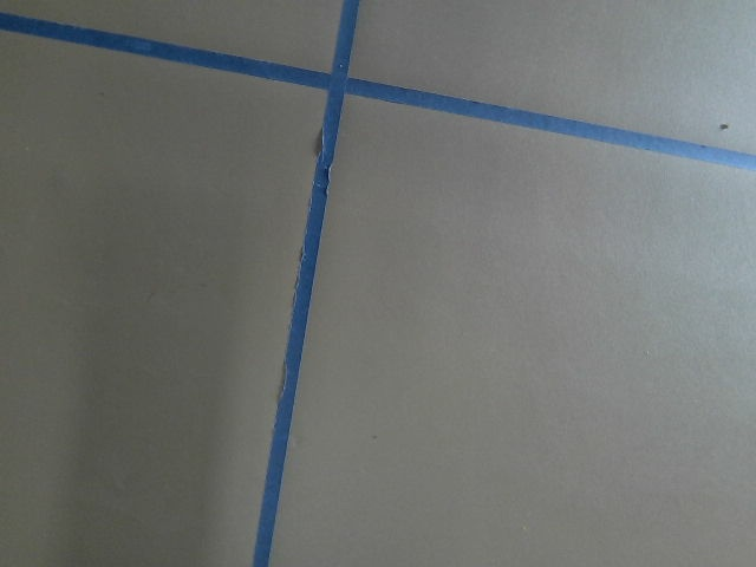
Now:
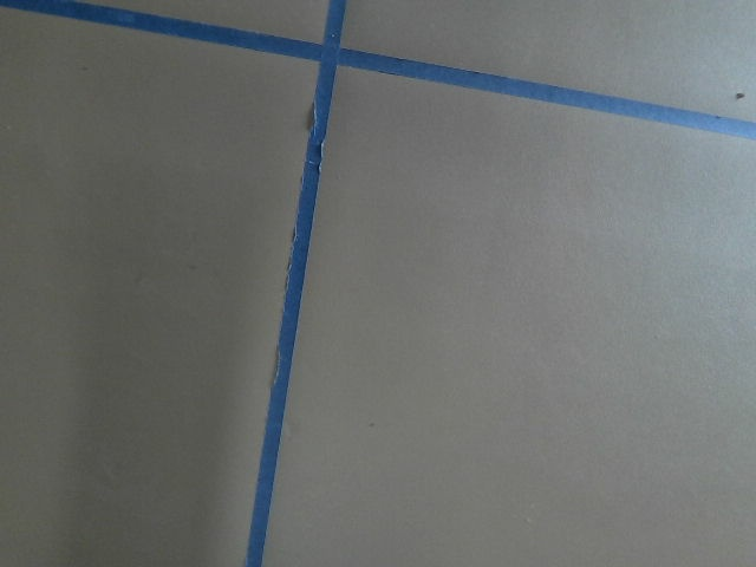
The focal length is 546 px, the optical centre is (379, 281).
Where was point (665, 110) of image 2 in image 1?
[654, 139]
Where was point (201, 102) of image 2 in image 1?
[214, 127]
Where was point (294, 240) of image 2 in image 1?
[302, 259]
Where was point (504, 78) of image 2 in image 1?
[503, 107]
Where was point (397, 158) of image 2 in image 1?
[401, 182]
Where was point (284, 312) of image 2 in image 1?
[291, 328]
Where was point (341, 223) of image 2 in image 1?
[347, 244]
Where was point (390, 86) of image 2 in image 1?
[395, 114]
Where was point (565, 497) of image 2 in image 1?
[559, 507]
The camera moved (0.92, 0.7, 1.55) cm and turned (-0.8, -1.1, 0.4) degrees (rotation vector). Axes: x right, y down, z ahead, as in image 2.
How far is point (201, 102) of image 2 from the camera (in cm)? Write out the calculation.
Same point in image 1: (214, 127)
Lens distortion: small
With the camera's turn undone = (214, 127) rotated by (0.8, 1.1, -0.4) degrees = (224, 121)
Disparity in x = 224 - 201 = 23 px
Pixels from centre = 224 - 379 = -155 px
Depth = (focal length * move right - pixels from centre * move ahead) / disparity = (546 * 0.92 - (-155) * 1.55) / 23 = (502.32 - (-240.25)) / 23 = 742.57 / 23 = 32.3 cm
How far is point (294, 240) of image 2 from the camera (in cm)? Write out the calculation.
Same point in image 1: (302, 259)
Lens distortion: small
With the camera's turn undone = (302, 259) rotated by (0.8, 1.1, -0.4) degrees = (312, 252)
Disparity in x = 312 - 294 = 18 px
Pixels from centre = 312 - 379 = -67 px
Depth = (focal length * move right - pixels from centre * move ahead) / disparity = (546 * 0.92 - (-67) * 1.55) / 18 = (502.32 - (-103.85)) / 18 = 606.17 / 18 = 33.7 cm
